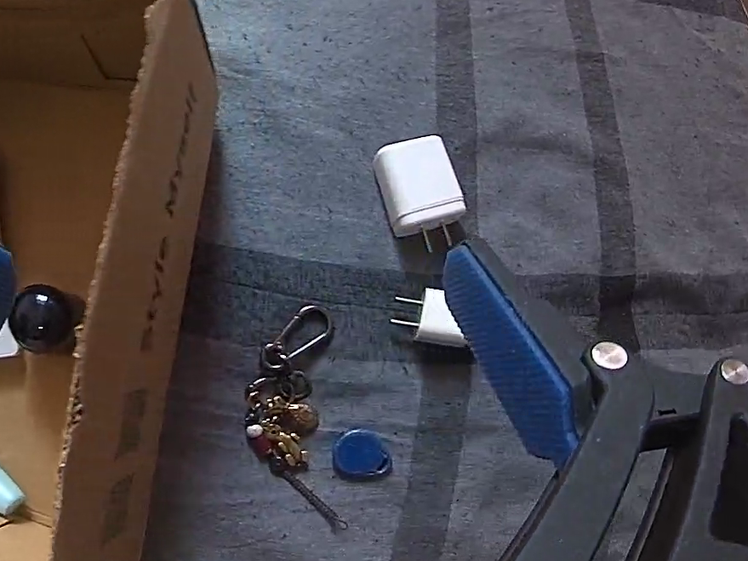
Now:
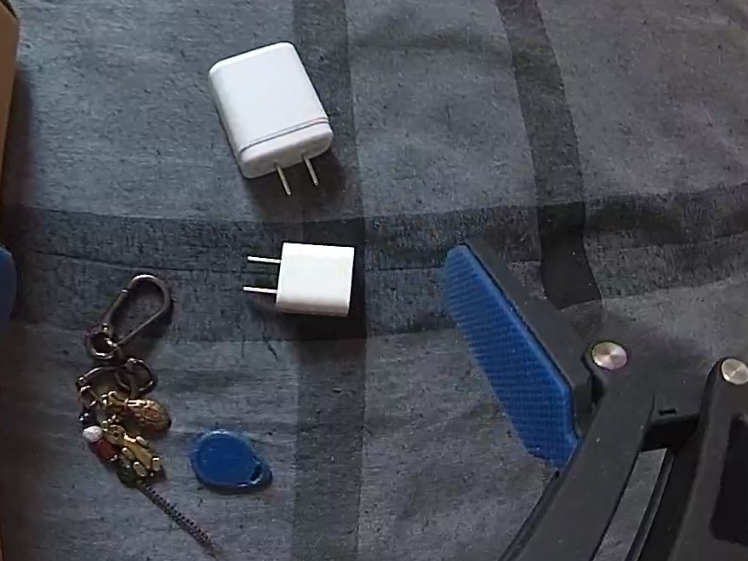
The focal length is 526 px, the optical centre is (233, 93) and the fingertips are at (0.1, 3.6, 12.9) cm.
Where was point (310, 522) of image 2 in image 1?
[415, 506]
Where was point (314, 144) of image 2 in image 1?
[452, 216]
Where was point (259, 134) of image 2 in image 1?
[415, 205]
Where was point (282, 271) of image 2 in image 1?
[424, 309]
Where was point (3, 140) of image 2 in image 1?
[203, 187]
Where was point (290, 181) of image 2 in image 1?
[431, 242]
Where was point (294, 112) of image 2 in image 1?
[441, 191]
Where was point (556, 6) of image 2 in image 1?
[630, 120]
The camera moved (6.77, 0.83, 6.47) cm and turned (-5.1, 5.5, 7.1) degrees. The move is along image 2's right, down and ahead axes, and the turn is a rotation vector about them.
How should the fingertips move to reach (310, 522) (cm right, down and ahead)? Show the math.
In image 1: (415, 506)
Lens distortion: too large to triangulate
Estimated depth ≈ 16.2 cm
Right of the camera ≈ 3.2 cm
Down from the camera ≈ 17.8 cm
Offset = (right, down, depth) - fingertips = (3.2, 17.8, 16.2) - (0.1, 3.6, 12.9) = (3.1, 14.2, 3.3) cm
Between the fingers? no
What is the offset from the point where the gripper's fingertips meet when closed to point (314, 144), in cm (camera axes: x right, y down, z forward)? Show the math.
In image 1: (452, 216)
Lens distortion: too large to triangulate
Estimated depth ≈ 22.3 cm
Right of the camera = (x - centre x) × depth / focal length = (314 - 233) × 22.3 / 526 = 3.4 cm
Down from the camera = (y - centre y) × depth / focal length = (144 - 93) × 22.3 / 526 = 2.2 cm
Offset = (right, down, depth) - fingertips = (3.4, 2.2, 22.3) - (0.1, 3.6, 12.9) = (3.3, -1.4, 9.4) cm
Between the fingers? no
